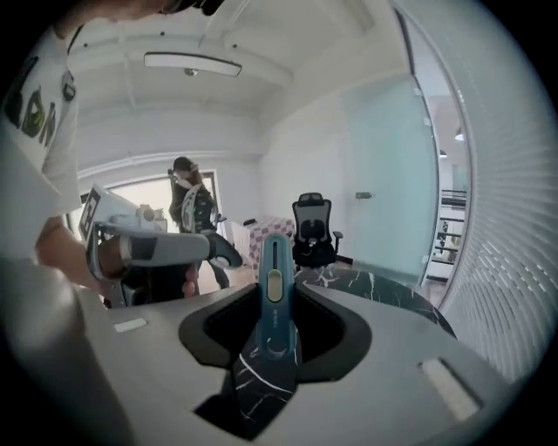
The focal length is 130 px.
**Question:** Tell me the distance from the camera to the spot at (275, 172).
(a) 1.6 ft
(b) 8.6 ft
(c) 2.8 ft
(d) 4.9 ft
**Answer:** b

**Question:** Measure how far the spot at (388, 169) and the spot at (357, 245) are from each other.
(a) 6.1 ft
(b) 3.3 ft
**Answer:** b

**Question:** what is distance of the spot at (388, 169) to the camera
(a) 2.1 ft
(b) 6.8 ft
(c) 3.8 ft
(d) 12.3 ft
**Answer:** c

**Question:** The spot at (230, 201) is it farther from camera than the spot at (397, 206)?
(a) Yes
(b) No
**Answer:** a

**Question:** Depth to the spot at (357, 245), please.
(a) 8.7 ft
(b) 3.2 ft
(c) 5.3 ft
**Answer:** c

